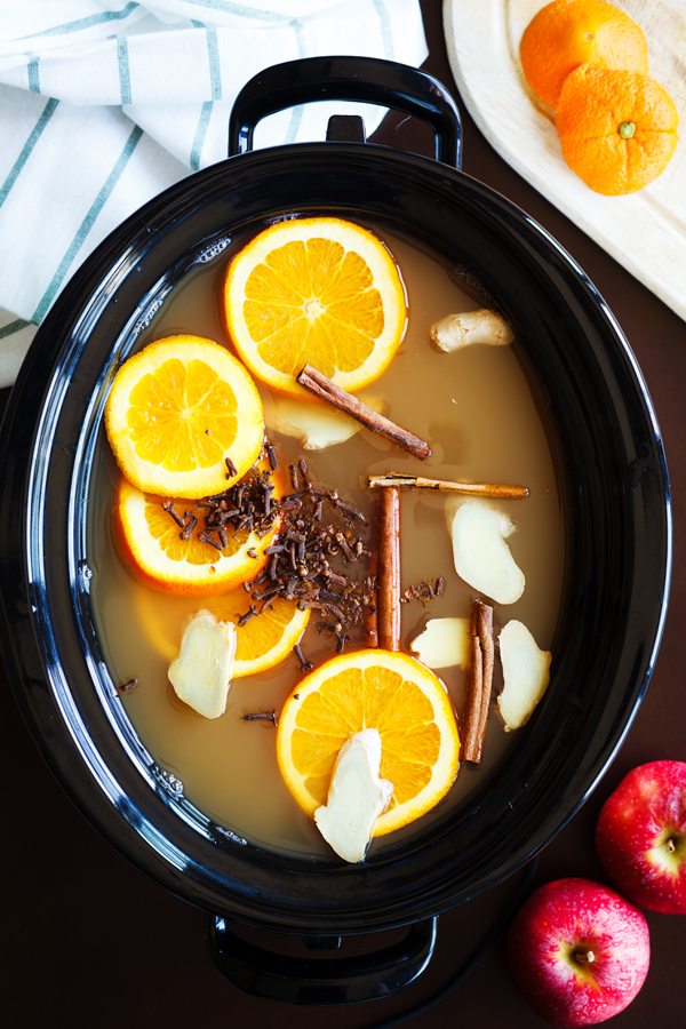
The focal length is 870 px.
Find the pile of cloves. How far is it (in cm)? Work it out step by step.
Pixel: (290, 544)
Opposite edges: (224, 492), (371, 604)
Size in the image = sqrt((371 - 224)^2 + (604 - 492)^2) = 185 px
Physical size: about 7.9 cm
Depth = focal length * physical size / size in the image = 870 * 7.9 / 185 = 37.2 cm
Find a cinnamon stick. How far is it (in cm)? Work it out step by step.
Pixel: (389, 571)
Opposite edges: (389, 649), (390, 489)
Size in the image = sqrt((390 - 389)^2 + (649 - 489)^2) = 160 px
Physical size: about 6.8 cm
Depth = focal length * physical size / size in the image = 870 * 6.8 / 160 = 37.0 cm
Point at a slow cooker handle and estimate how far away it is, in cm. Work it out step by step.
Pixel: (320, 970)
Opposite edges: (217, 967), (423, 967)
Size in the image = 423 - 217 = 206 px
Physical size: about 8.5 cm
Depth = focal length * physical size / size in the image = 870 * 8.5 / 206 = 35.9 cm
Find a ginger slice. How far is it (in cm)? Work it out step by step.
Pixel: (355, 797)
Opposite edges: (342, 858), (368, 728)
Size in the image = sqrt((368 - 342)^2 + (858 - 728)^2) = 133 px
Physical size: about 5.6 cm
Depth = focal length * physical size / size in the image = 870 * 5.6 / 133 = 36.6 cm
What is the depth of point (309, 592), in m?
0.370
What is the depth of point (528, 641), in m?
0.382
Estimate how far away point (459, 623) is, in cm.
38.0
